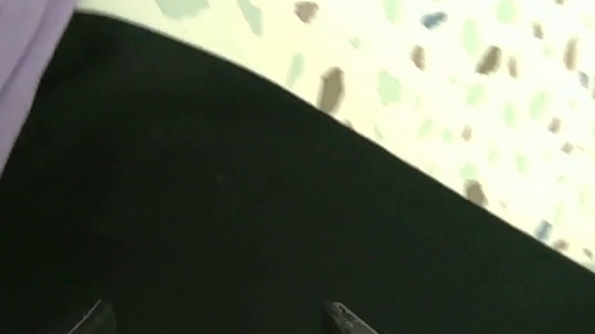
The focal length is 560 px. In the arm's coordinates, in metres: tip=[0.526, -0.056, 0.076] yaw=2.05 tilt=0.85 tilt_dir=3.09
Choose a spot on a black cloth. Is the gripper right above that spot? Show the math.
Black cloth: at (177, 190)
Going straight down, the gripper lands at: (138, 268)
Error right in the image ≈ 0.016 m
Error up in the image ≈ 0.028 m
Image right, in the arm's axes = (cos(yaw), sin(yaw)) = (cos(2.05), sin(2.05)) = (-0.461, 0.887)
Image up, in the arm's axes = (-sin(yaw), cos(yaw)) = (-0.887, -0.461)
Move = error right × image right + error up × image up = 0.016 × (-0.461, 0.887) + 0.028 × (-0.887, -0.461) = (-0.032, 0.001) m
New position = tip + move = (0.526, -0.056) + (-0.032, 0.001) = (0.494, -0.055) m
Length of the move = √((-0.032)² + 0.001²) = 0.032 m
Lined up (within 0.02 m)? 0.032 ≥ 0.02, so no
